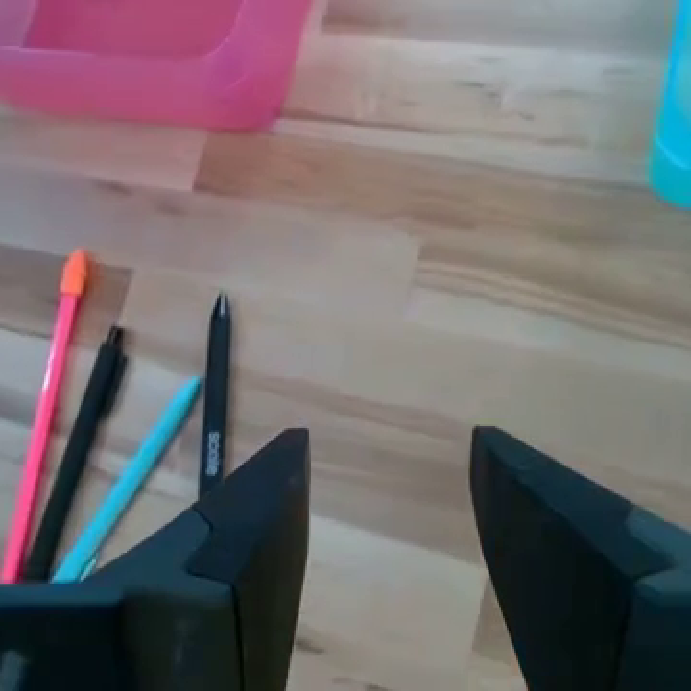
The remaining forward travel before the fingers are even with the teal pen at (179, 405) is 6 inches.
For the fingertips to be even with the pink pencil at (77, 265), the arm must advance 8 inches.
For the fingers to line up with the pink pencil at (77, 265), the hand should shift 6 inches left.
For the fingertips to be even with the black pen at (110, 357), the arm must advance 7 inches.
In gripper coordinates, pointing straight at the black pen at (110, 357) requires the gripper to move down.
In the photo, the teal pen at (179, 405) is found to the left of the gripper.
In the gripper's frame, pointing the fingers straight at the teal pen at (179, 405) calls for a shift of 3 inches left and 3 inches down.
